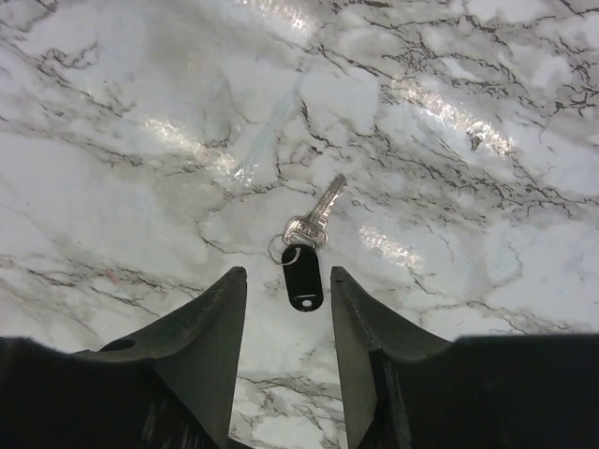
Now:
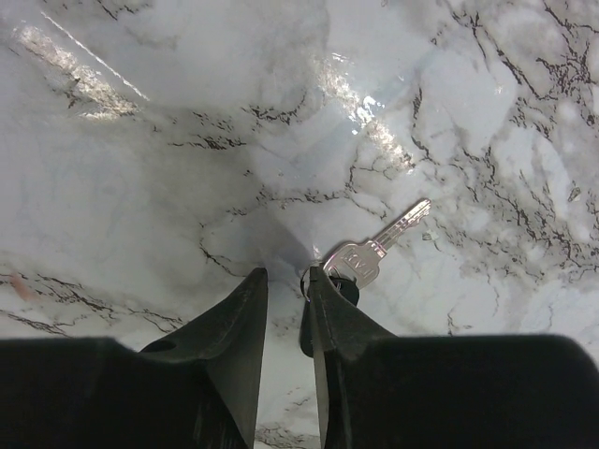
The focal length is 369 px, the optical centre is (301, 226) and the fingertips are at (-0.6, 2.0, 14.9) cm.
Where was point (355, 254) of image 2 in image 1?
[304, 225]
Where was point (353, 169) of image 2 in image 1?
[278, 165]
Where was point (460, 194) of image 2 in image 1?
[367, 165]
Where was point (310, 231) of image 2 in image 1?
[266, 214]
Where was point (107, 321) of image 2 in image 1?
[161, 294]
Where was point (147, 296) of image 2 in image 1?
[179, 275]
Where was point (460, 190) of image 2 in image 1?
[367, 162]
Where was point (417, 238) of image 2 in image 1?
[348, 205]
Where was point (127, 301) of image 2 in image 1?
[168, 279]
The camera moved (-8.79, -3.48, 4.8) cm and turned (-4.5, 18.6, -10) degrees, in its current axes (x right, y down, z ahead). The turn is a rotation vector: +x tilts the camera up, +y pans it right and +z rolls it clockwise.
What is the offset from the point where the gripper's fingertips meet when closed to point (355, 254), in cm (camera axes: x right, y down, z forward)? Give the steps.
Match in image 1: (304, 225)
Lens distortion: small
With the camera's turn undone = (304, 225) rotated by (4.5, -18.6, 10) degrees = (183, 185)
Shift in x = 183 - 355 = -172 px
Pixels from centre = 183 - 301 = -118 px
Depth = (focal length * move right - pixels from centre * move ahead) / shift = (369 * (-8.79) - (-118) * 4.8) / (-172) = (-3243.51 - (-566.4)) / (-172) = -2677.11 / (-172) = 15.6 cm
Right of the camera = (x - centre x) * depth / focal length = (355 - 301) * 15.6 / 369 = 2.3 cm
Down from the camera = (y - centre y) * depth / focal length = (254 - 226) * 15.6 / 369 = 1.2 cm
From the fingertips = (right, down, depth) - fingertips = (2.3, 1.2, 15.6) - (-0.6, 2.0, 14.9) = (2.9, -0.8, 0.7) cm
Between the fingers? maybe
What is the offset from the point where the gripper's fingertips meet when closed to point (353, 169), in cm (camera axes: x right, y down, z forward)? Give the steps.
Match in image 1: (278, 165)
Lens distortion: small
With the camera's turn undone = (278, 165) rotated by (4.5, -18.6, 10) degrees = (165, 115)
Shift in x = 165 - 353 = -188 px
Pixels from centre = 165 - 301 = -136 px
Depth = (focal length * move right - pixels from centre * move ahead) / shift = (369 * (-8.79) - (-136) * 4.8) / (-188) = (-3243.51 - (-652.8)) / (-188) = -2590.71 / (-188) = 13.8 cm
Right of the camera = (x - centre x) * depth / focal length = (353 - 301) * 13.8 / 369 = 1.9 cm
Down from the camera = (y - centre y) * depth / focal length = (169 - 226) * 13.8 / 369 = -2.1 cm
From the fingertips = (right, down, depth) - fingertips = (1.9, -2.1, 13.8) - (-0.6, 2.0, 14.9) = (2.5, -4.1, -1.1) cm
Between the fingers? no
